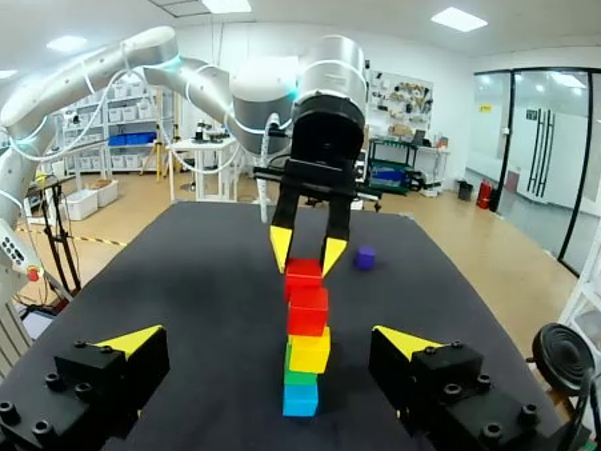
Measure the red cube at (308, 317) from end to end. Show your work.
Real span ≈ 3.8 cm
Opposite edges: (308, 288), (308, 335)
Span in the image = 335 − 288 = 47 px
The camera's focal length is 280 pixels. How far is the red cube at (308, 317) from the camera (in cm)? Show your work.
Distance from the camera = focal length × real span ÷ span in the image = 280 × 3.8 ÷ 47 = 22.6 cm
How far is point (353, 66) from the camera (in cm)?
33.5
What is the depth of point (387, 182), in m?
4.009
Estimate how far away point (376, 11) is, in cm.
280.0
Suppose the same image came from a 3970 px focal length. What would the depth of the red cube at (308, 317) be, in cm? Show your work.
Distance from the camera = focal length × real span ÷ span in the image = 3970 × 3.8 ÷ 47 = 321.0 cm
